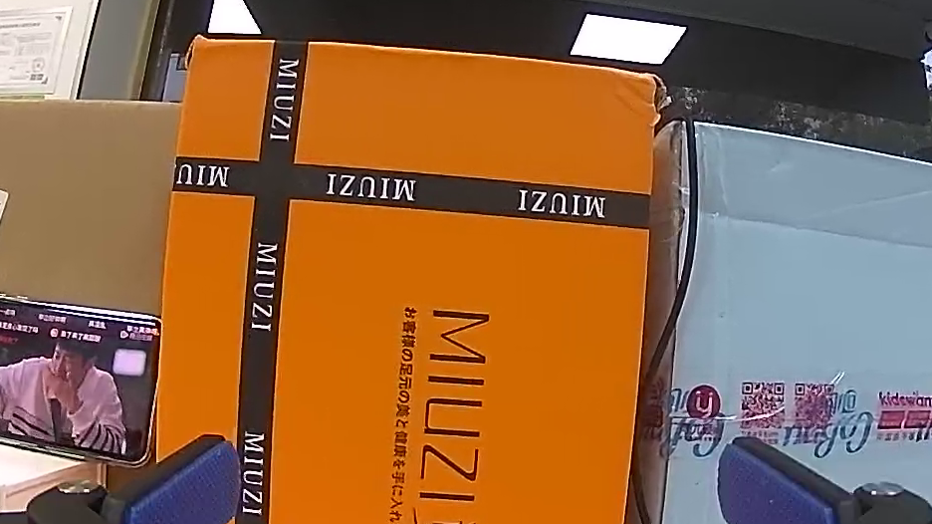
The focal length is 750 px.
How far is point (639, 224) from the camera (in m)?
0.320
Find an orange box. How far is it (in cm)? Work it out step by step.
Location: (404, 259)
Edge pixels: (164, 342), (636, 377)
Apparent span = sqrt((636 - 164)^2 + (377 - 342)^2) = 473 px
True span: about 20.7 cm
Depth = focal length * true span / apparent span = 750 * 20.7 / 473 = 32.8 cm
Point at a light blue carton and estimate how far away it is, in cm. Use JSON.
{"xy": [858, 327], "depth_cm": 35.7}
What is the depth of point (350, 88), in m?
0.313
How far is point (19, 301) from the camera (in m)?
0.354
